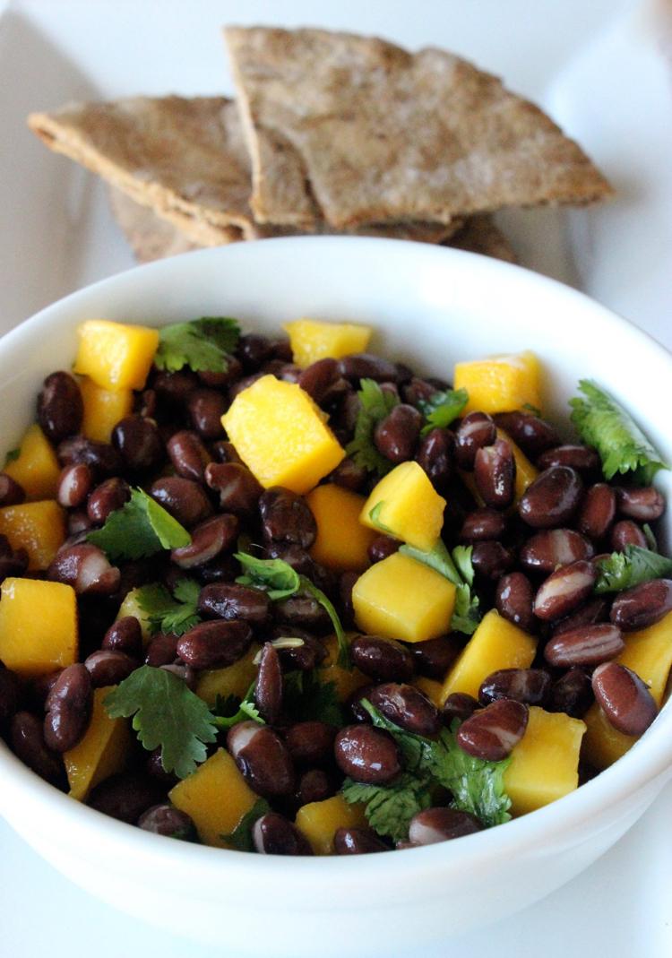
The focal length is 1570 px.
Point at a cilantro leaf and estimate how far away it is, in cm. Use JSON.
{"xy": [165, 717], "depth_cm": 23.4}
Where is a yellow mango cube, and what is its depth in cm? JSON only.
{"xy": [281, 435], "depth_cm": 27.1}
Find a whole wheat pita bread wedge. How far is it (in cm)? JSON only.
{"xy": [392, 133], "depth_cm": 35.9}
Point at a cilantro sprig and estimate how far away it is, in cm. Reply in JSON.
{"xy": [139, 530], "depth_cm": 26.0}
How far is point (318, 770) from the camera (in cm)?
23.7
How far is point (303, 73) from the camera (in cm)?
37.0
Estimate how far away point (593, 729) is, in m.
0.240
